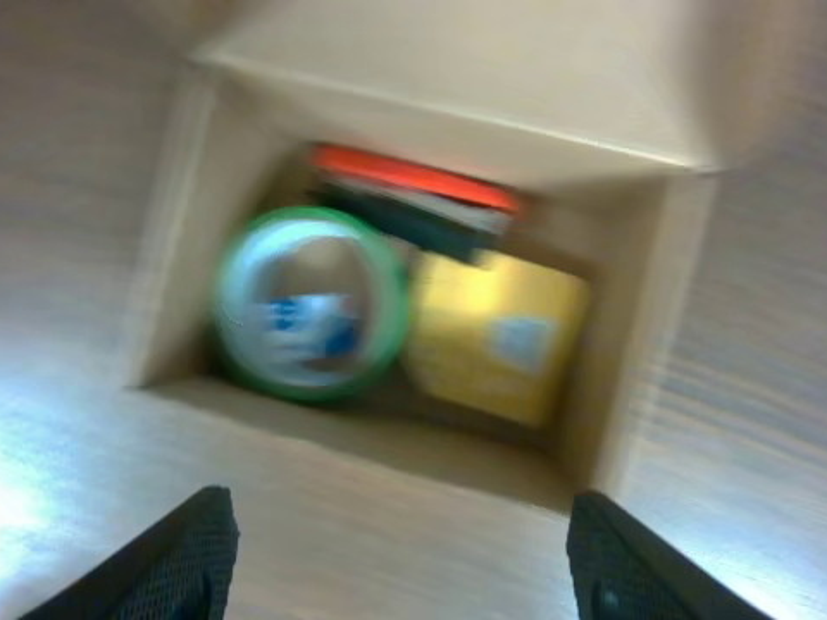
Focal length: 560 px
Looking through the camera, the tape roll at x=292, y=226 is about 10.6 inches away.
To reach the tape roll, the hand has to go left.
